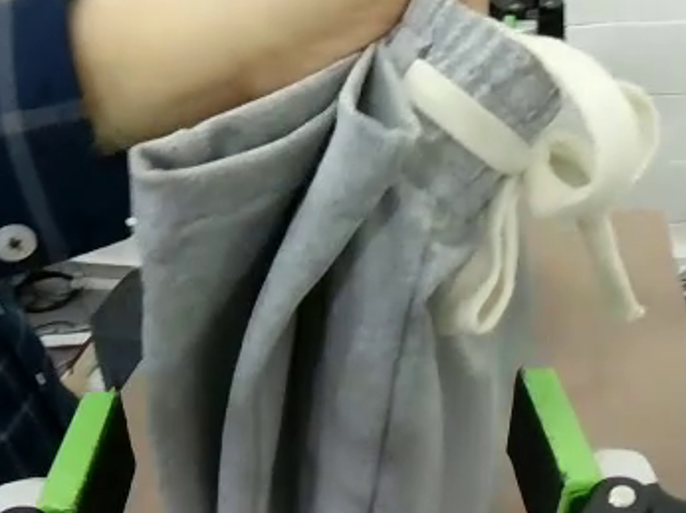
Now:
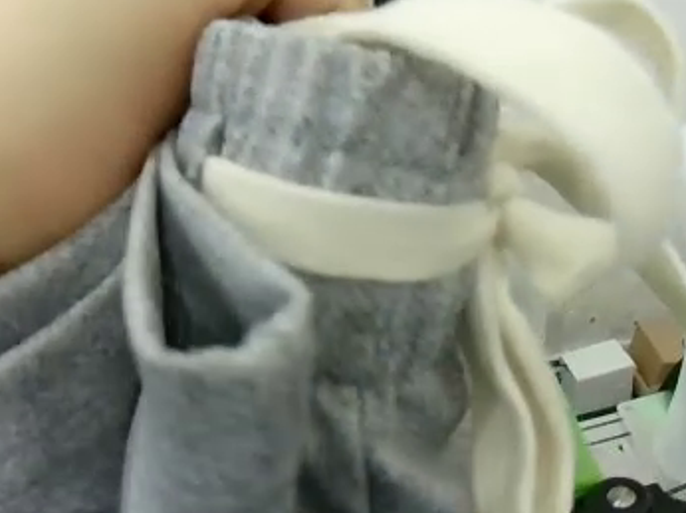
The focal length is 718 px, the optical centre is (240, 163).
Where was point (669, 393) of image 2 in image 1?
out of view
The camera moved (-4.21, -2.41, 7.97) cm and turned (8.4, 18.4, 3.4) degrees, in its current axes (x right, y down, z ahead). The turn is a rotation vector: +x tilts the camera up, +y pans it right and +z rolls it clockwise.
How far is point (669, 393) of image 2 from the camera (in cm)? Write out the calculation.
In image 1: out of view, so can't triangulate
Estimated depth ≈ 74.7 cm
